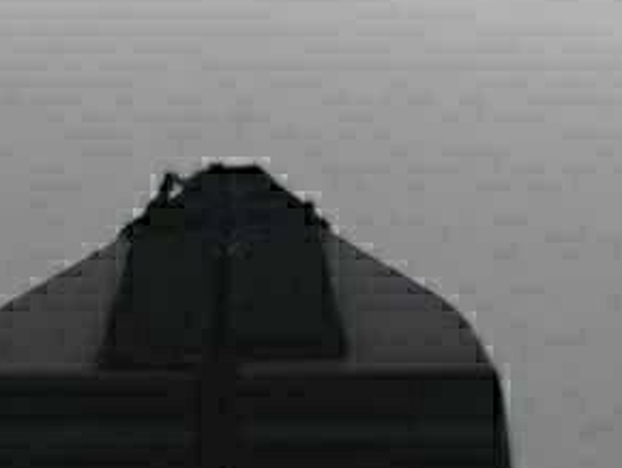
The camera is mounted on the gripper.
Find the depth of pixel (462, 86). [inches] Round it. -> I'd say 24in.
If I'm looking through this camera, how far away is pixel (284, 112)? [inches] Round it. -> Somewhere near 25in.
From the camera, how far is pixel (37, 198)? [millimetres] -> It's about 629mm away.
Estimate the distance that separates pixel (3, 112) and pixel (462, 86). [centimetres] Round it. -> roughly 22cm
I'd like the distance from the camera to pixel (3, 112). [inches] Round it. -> 26in.
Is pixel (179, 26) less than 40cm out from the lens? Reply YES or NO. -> NO
